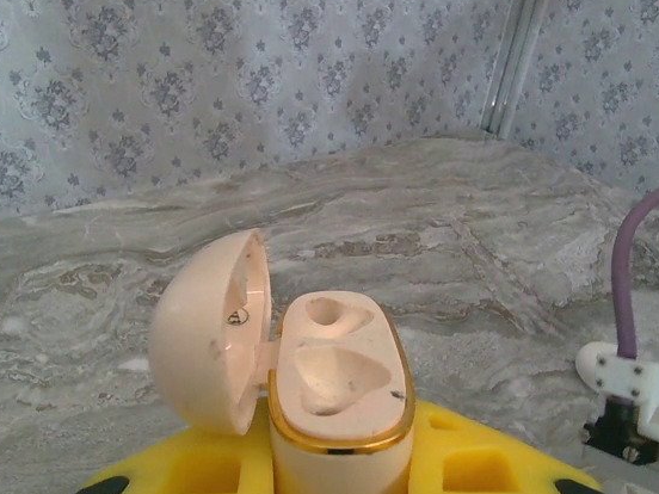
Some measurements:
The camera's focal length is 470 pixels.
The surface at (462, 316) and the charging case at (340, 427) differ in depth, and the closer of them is the charging case at (340, 427).
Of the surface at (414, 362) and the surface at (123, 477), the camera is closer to the surface at (123, 477).
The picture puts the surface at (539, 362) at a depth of 0.36 meters.
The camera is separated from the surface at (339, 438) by 0.06 meters.
